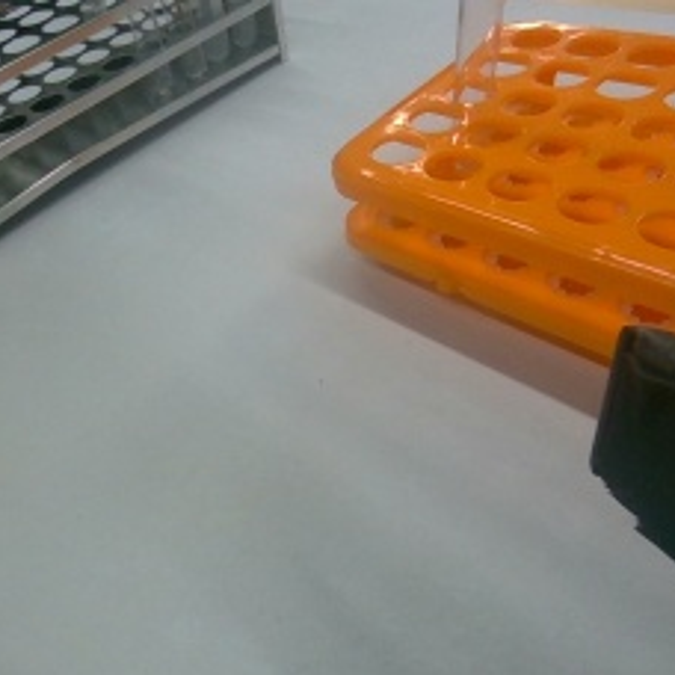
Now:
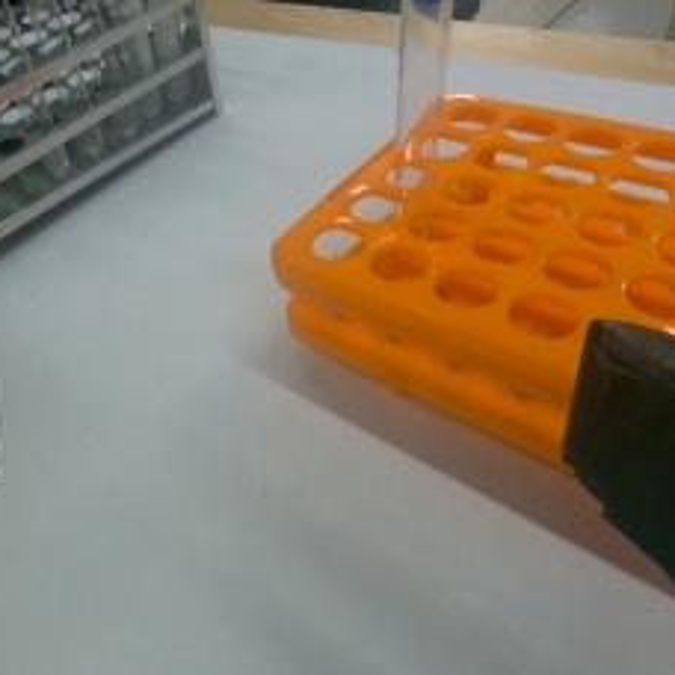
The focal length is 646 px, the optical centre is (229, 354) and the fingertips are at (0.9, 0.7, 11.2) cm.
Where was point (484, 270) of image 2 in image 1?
[537, 169]
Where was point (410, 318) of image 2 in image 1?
[464, 213]
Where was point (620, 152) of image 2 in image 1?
out of view
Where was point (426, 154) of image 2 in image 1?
[485, 74]
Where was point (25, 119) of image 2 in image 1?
[102, 60]
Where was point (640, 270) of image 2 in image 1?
out of view
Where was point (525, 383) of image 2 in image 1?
[577, 270]
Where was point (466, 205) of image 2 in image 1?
[523, 116]
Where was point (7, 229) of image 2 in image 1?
[81, 162]
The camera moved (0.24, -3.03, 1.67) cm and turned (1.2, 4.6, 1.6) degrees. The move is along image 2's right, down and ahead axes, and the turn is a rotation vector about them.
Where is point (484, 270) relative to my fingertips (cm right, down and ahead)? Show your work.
Match in image 1: (537, 169)
Lens distortion: small
With the camera's turn undone = (537, 169) rotated by (-1.2, -4.6, -1.6) degrees = (469, 182)
Parallax in y = 182 - 270 = -88 px
Pixels from centre = 182 - 354 = -172 px
Depth = (focal length * move down - pixels from centre * move ahead) / parallax = (646 * (-3.03) - (-172) * 1.67) / (-88) = (-1957.38 - (-287.24)) / (-88) = -1670.14 / (-88) = 19.0 cm
Right of the camera = (x - centre x) * depth / focal length = (484 - 229) * 19.0 / 646 = 7.5 cm
Down from the camera = (y - centre y) * depth / focal length = (270 - 354) * 19.0 / 646 = -2.5 cm
From the fingertips = (right, down, depth) - fingertips = (7.5, -2.5, 19.0) - (0.9, 0.7, 11.2) = (6.6, -3.2, 7.8) cm
Between the fingers? no
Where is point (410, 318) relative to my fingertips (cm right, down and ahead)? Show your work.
Match in image 1: (464, 213)
Lens distortion: small
With the camera's turn undone = (464, 213) rotated by (-1.2, -4.6, -1.6) degrees = (402, 225)
Parallax in y = 225 - 318 = -93 px
Pixels from centre = 225 - 354 = -129 px
Depth = (focal length * move down - pixels from centre * move ahead) / parallax = (646 * (-3.03) - (-129) * 1.67) / (-93) = (-1957.38 - (-215.43)) / (-93) = -1741.95 / (-93) = 18.7 cm
Right of the camera = (x - centre x) * depth / focal length = (410 - 229) * 18.7 / 646 = 5.2 cm
Down from the camera = (y - centre y) * depth / focal length = (318 - 354) * 18.7 / 646 = -1.0 cm
From the fingertips = (right, down, depth) - fingertips = (5.2, -1.0, 18.7) - (0.9, 0.7, 11.2) = (4.3, -1.7, 7.5) cm
Between the fingers? no
